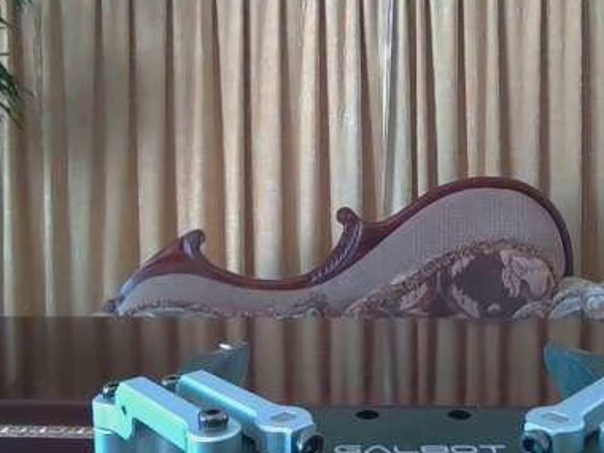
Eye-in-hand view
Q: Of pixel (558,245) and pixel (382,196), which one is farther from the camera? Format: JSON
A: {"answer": "pixel (382,196)"}
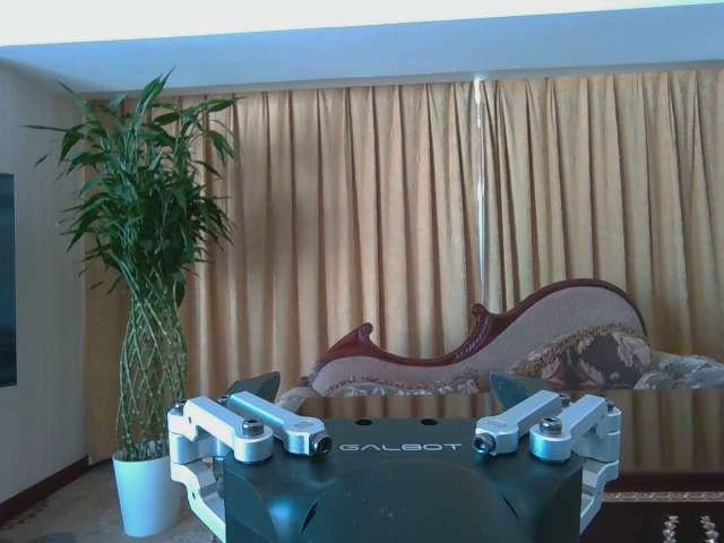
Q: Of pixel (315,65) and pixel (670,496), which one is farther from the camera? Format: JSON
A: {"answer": "pixel (315,65)"}
